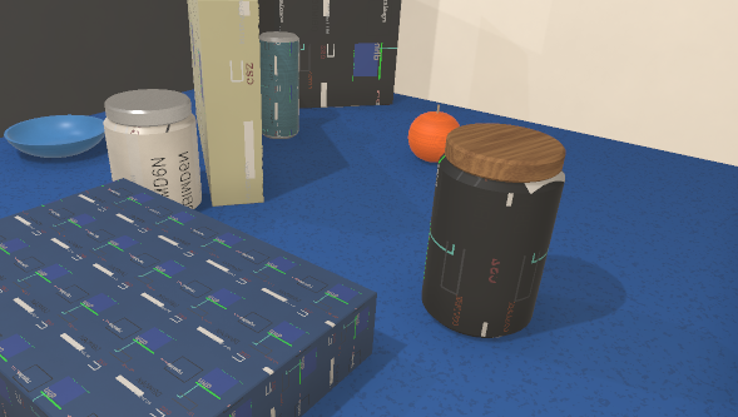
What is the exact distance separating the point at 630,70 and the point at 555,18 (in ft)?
0.459

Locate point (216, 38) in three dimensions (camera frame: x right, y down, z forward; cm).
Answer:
(-13.9, -15.4, 52.3)

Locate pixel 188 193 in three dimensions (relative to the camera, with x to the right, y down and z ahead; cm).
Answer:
(-17.7, -1.5, 56.1)

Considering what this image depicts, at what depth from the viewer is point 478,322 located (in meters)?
0.417

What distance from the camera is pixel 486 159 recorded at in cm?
37.0

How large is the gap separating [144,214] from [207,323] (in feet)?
0.519

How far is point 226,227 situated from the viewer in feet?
1.466

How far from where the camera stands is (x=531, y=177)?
1.220 feet

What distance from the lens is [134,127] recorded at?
513mm

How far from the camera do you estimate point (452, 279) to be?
1.352ft

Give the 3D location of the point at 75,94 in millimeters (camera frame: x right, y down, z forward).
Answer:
(-534, -207, 1035)

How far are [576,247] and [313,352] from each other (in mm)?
329

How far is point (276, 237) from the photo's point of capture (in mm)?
545

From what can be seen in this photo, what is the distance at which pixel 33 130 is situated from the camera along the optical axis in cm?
71.8

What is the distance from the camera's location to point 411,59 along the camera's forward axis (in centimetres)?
108.4
